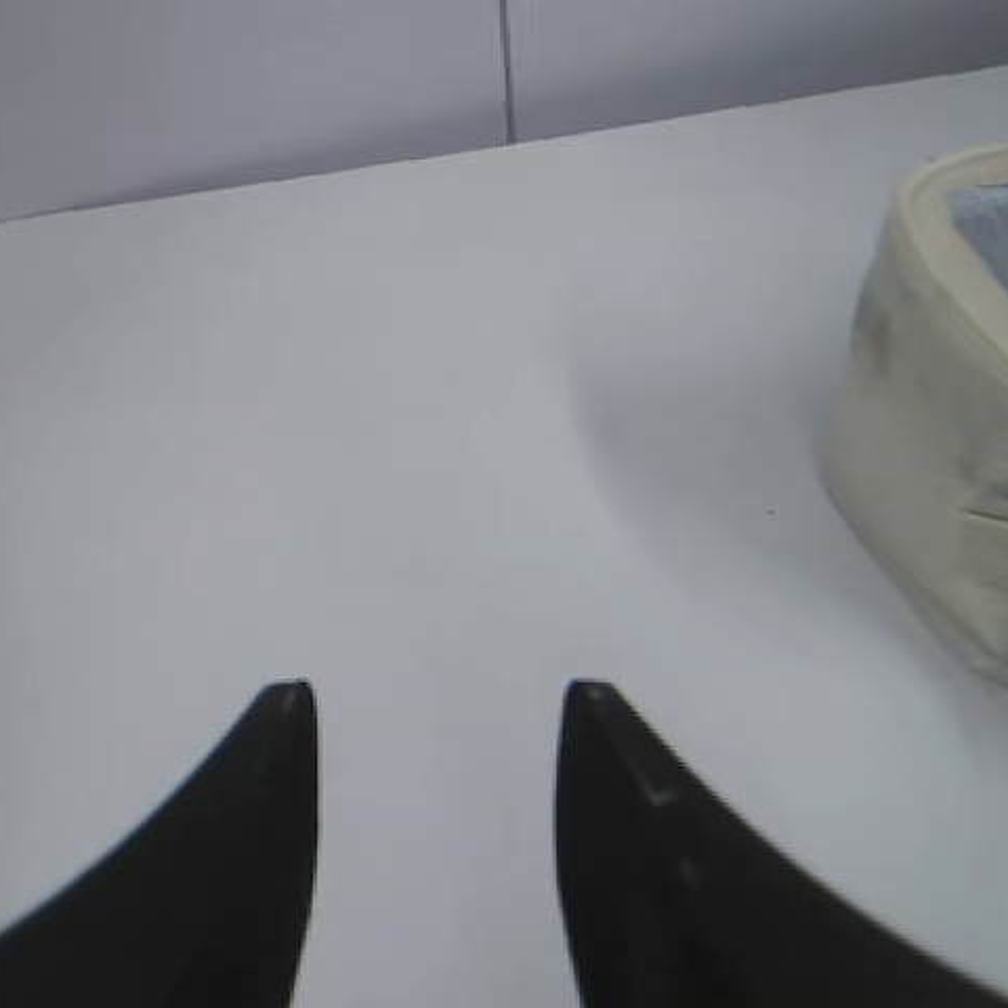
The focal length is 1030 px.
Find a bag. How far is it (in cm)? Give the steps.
Pixel: (952, 460)
Edges: (953, 158), (953, 643)
Size in pixels = 643 − 158 = 485 px
Real size ≈ 18.1 cm
Distance from the camera = focal length × real size ÷ size in pixels = 1030 × 18.1 ÷ 485 = 38.4 cm
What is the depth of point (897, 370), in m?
0.377
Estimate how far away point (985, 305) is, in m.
0.335
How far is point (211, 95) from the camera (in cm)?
71.8
